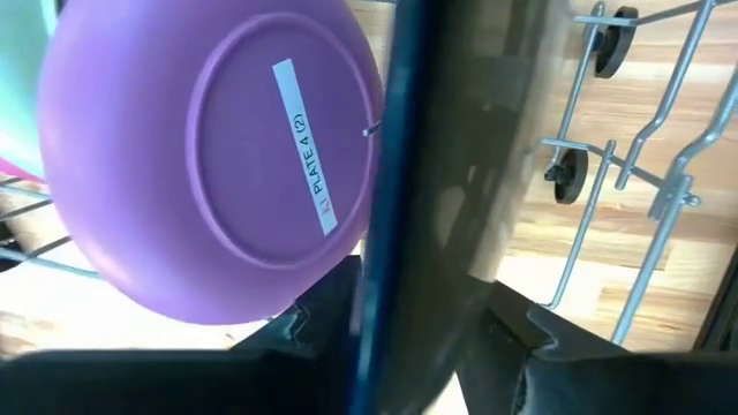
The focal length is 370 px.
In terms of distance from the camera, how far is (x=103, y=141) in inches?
4.55

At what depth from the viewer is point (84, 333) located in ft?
1.628

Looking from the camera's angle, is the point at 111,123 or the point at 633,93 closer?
the point at 111,123

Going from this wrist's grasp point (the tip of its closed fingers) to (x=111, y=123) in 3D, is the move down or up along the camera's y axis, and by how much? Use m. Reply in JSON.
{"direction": "up", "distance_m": 0.044}

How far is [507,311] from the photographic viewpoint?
0.069 m

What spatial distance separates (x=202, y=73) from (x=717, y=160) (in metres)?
0.337

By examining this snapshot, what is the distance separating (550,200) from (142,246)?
0.932ft

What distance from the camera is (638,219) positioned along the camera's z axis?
0.291 m

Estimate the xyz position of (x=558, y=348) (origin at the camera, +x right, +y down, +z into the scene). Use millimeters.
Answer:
(29, 22, 57)

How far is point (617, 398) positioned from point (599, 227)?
0.995ft

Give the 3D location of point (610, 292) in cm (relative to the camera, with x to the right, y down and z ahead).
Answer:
(20.5, 7.4, 31.5)

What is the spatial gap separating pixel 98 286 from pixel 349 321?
1.698 ft

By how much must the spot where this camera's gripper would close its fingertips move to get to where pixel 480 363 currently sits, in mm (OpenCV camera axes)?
(12, 14, -32)

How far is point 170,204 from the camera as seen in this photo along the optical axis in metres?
0.130

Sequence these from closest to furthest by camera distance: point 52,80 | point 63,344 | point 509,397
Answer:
point 509,397 < point 52,80 < point 63,344

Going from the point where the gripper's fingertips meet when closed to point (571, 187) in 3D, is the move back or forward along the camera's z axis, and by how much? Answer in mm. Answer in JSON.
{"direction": "forward", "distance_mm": 164}

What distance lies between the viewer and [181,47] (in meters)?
0.122

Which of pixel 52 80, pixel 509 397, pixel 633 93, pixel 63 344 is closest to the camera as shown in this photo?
pixel 509 397

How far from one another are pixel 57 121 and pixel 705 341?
440 mm

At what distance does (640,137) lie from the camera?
245 mm

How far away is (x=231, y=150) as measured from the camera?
14.5 cm

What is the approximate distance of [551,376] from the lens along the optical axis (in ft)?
0.173

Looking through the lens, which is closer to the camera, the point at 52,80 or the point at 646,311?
the point at 52,80

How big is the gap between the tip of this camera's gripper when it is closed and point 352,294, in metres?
0.035

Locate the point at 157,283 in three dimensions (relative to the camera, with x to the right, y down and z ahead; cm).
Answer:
(-7.7, 2.8, 13.5)

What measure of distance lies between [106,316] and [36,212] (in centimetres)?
15.0

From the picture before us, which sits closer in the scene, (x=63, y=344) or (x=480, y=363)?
(x=480, y=363)
